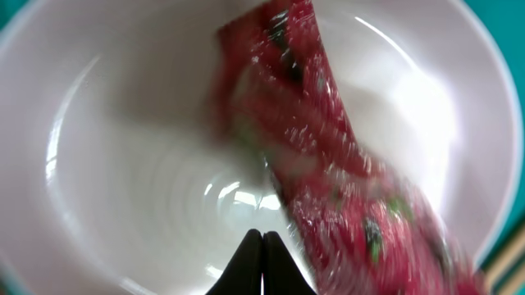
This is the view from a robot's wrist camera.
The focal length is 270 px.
To grasp the white plate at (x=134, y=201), the jaws have to slide left.
Measured from the camera, the white plate is 10.9 cm away.
